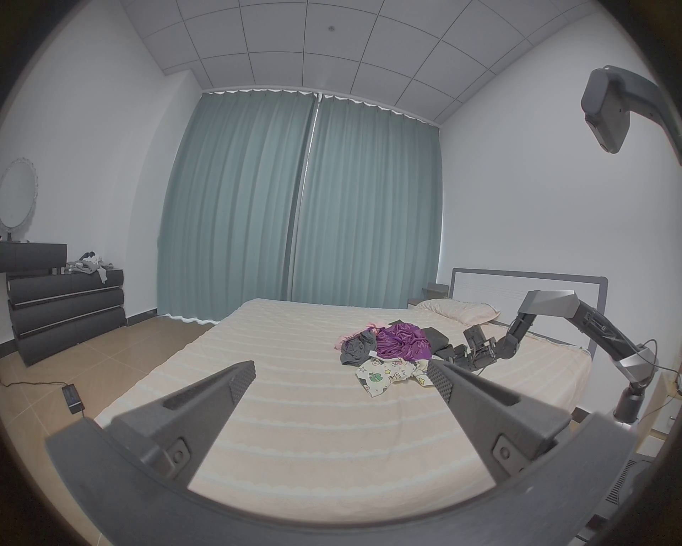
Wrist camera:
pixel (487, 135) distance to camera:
127 centimeters.
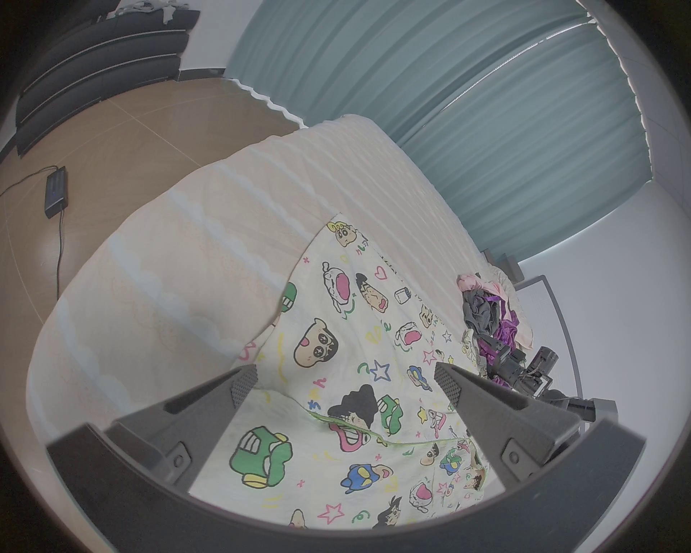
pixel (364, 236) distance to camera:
28 centimeters.
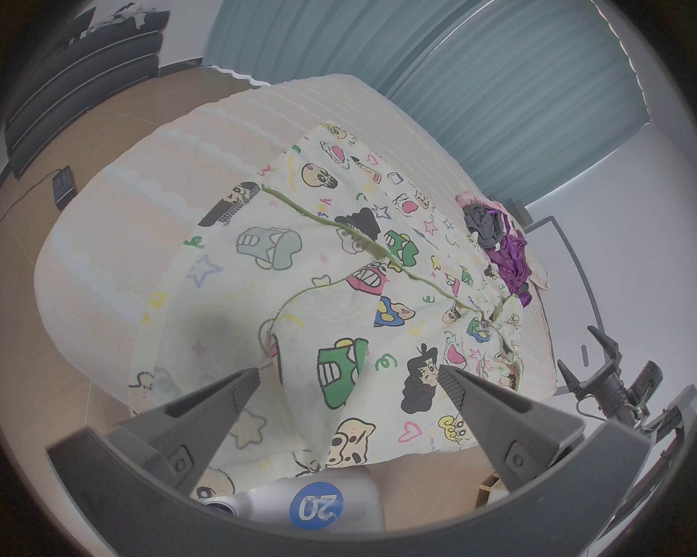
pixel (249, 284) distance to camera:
11 centimeters.
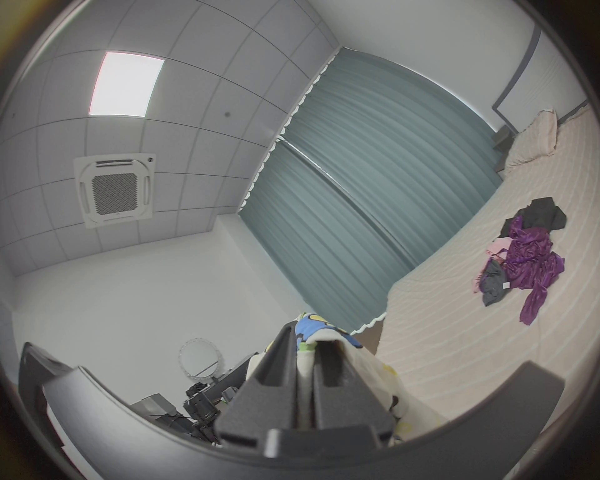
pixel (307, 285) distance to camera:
247 centimeters.
